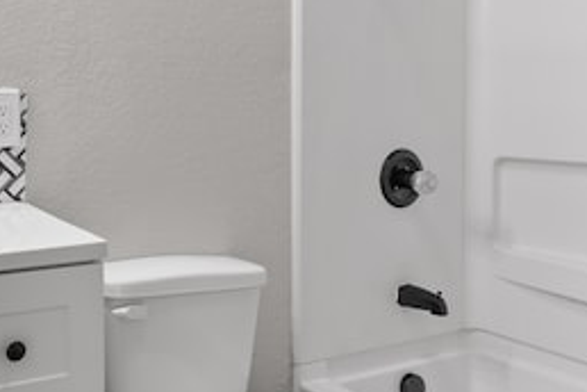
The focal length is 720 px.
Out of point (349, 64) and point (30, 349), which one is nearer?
point (30, 349)

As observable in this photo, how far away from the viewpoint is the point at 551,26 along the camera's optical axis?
2.28 meters

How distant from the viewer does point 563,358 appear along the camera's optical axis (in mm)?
2324

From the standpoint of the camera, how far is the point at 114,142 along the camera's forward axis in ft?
5.66

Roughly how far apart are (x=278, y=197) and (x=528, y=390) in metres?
0.95

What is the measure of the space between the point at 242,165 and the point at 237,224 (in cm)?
16

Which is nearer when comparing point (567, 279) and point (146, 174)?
point (146, 174)

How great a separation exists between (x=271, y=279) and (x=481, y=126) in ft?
2.98

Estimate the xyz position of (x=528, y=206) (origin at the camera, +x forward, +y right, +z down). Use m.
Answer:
(2.40, 0.70, 0.02)

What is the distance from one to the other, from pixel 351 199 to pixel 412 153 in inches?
11.0

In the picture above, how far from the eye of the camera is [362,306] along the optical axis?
88.7 inches

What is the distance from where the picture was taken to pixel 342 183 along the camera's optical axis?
85.7 inches

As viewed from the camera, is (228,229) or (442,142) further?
(442,142)

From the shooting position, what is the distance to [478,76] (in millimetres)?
2472

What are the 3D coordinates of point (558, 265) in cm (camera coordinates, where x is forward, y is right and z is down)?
(230, 75, 19)

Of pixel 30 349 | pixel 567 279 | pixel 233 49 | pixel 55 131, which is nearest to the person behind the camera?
pixel 30 349

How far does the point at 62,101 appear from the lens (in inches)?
64.0

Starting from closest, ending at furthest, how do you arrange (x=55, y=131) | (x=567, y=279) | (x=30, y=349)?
(x=30, y=349)
(x=55, y=131)
(x=567, y=279)

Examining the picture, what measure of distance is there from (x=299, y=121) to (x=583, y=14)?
2.86ft

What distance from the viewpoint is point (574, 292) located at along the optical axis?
2.26 m

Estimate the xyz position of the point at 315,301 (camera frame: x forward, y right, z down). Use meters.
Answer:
(2.14, 0.05, 0.30)

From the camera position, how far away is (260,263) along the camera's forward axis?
80.5 inches

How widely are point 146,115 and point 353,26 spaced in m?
0.72
